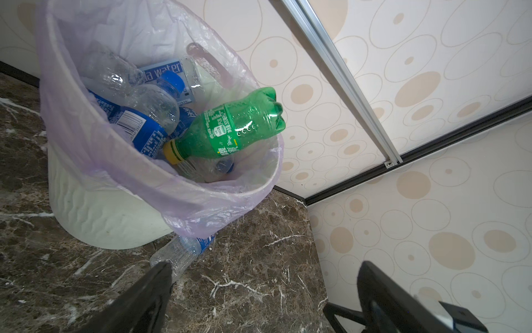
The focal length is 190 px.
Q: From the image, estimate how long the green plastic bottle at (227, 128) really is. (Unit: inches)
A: 6.6 inches
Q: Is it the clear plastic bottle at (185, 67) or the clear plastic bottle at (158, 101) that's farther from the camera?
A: The clear plastic bottle at (185, 67)
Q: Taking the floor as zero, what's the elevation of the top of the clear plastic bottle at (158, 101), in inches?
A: 10.0 inches
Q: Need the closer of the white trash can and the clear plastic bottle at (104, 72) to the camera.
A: The white trash can
